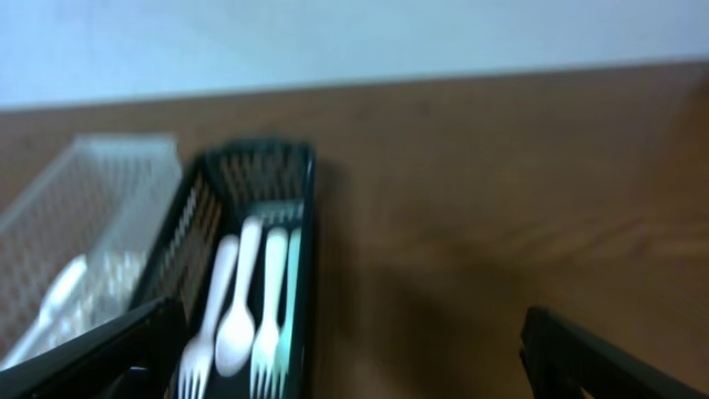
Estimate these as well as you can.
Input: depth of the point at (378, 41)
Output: 53.8 cm.
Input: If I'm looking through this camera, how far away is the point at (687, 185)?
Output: 38.8 cm.
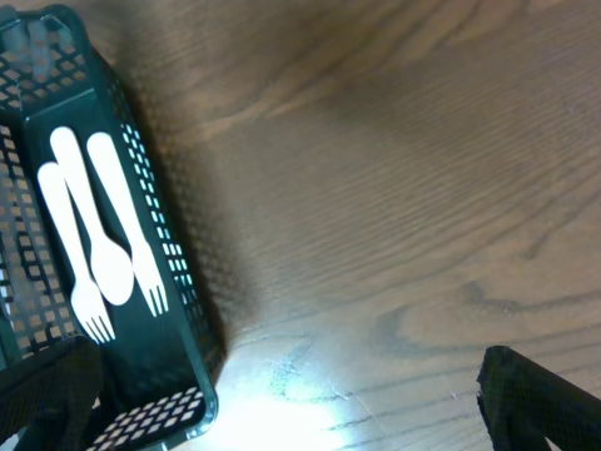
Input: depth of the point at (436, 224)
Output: 32.1 cm.
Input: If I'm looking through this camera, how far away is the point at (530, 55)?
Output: 32.2 cm.
